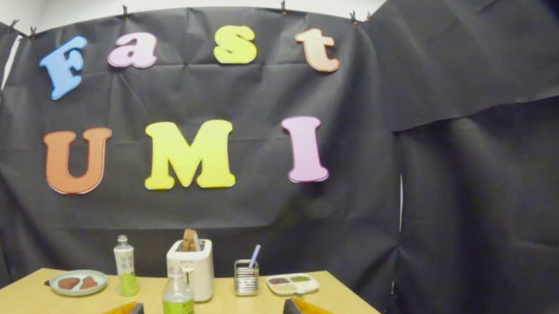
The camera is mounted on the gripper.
How much deeper does the spot at (x=351, y=231) sit in the image than the spot at (x=100, y=128)?
A: 17 centimetres
B: 42 centimetres
C: 27 centimetres
Answer: A
How far from the camera would you say the compartment tray at (x=293, y=283) is?
A: 147 centimetres
B: 79 centimetres
Answer: B
What's the depth of the small metal cup at (x=247, y=277) in this frame?
A: 150 centimetres
B: 75 centimetres
Answer: B
Estimate the distance from the camera to the spot at (x=313, y=223).
A: 106 centimetres
B: 168 centimetres
Answer: A
